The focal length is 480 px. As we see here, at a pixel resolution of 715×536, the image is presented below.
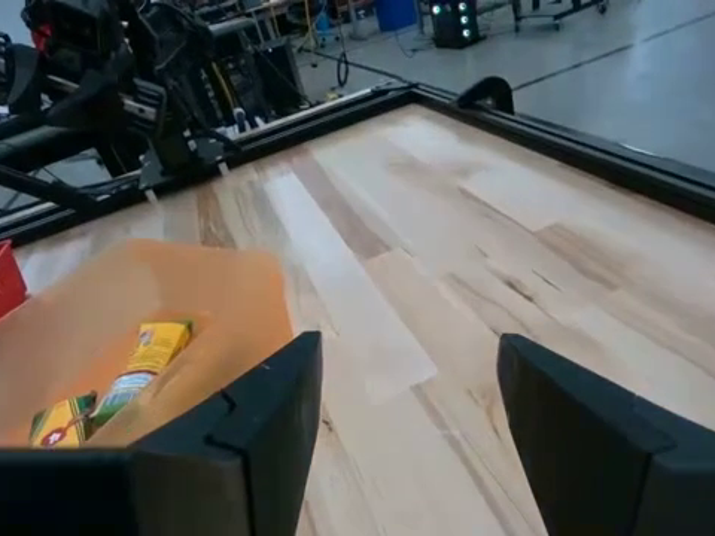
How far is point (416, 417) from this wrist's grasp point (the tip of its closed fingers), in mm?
170

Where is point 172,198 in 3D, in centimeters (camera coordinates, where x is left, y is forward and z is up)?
(25.2, 65.9, 9.4)

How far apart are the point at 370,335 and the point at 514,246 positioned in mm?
137

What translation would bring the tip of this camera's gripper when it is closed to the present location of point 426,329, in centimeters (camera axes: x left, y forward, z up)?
(-3.4, 21.2, -2.2)

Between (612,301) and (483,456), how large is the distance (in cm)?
13.7

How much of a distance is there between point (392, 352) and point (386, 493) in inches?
3.79

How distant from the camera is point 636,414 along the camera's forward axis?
0.216 ft

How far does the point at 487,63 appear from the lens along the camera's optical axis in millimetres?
3704

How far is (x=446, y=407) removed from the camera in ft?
0.87

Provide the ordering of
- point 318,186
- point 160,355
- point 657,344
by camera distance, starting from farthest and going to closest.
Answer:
point 318,186
point 160,355
point 657,344

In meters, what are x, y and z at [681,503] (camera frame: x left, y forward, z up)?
(-0.035, 0.051, -0.026)

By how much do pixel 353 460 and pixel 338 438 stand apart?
1.8 cm

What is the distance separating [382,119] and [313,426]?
2.188 feet

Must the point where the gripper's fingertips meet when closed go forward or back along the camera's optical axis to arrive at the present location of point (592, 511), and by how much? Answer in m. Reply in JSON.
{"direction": "back", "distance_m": 0.041}

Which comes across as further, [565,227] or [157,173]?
[157,173]

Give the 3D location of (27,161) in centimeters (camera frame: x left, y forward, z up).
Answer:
(68.4, 100.4, 22.1)

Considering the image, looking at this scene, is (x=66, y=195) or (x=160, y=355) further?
(x=66, y=195)

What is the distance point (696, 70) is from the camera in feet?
8.90

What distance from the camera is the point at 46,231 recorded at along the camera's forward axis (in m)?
0.67

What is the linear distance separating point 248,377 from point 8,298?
1.776 feet

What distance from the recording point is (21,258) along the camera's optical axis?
631mm

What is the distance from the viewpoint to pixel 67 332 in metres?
0.38

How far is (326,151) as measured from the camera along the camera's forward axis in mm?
655

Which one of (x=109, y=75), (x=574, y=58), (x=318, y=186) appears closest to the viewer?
(x=109, y=75)

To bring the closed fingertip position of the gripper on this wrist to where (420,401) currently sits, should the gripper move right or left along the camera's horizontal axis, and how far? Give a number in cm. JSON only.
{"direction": "right", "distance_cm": 2.4}

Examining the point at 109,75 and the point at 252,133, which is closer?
the point at 109,75

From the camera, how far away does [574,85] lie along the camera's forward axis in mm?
2970
